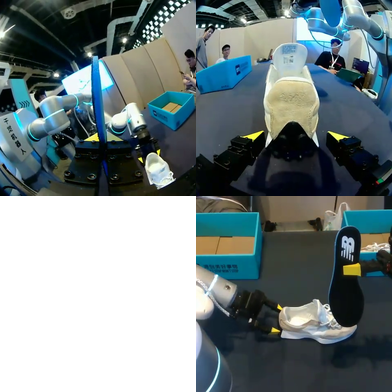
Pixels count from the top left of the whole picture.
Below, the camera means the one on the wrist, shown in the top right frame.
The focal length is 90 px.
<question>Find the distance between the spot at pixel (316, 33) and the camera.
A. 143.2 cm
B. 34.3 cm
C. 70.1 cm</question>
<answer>A</answer>
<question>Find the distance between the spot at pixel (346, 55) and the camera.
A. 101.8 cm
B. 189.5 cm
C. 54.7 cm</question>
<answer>B</answer>
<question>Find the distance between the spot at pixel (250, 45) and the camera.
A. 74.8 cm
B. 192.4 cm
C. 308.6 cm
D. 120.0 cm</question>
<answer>B</answer>
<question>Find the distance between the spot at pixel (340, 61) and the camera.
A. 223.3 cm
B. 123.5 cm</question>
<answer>B</answer>
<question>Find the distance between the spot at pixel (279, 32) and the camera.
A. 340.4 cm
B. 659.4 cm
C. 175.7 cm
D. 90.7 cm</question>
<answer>C</answer>
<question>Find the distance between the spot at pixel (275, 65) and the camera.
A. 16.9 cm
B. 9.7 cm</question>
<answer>A</answer>
